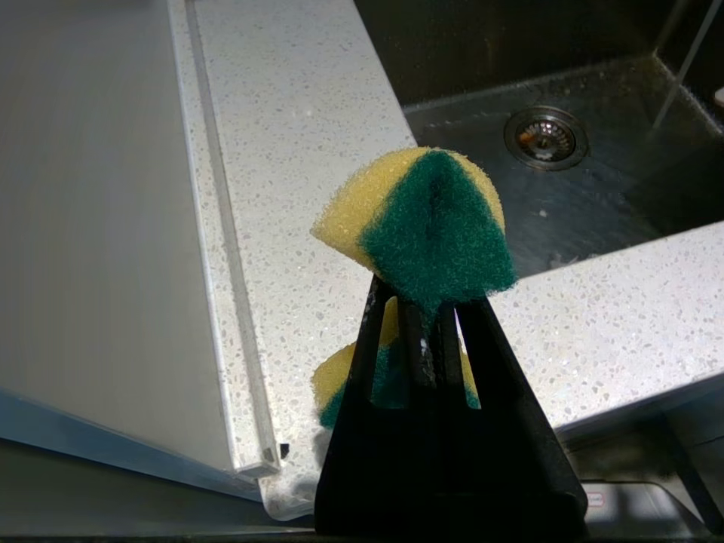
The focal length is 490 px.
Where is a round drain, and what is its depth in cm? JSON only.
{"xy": [546, 140], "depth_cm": 69.7}
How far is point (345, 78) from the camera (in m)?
0.45
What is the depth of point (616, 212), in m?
0.64
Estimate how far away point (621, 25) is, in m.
0.70
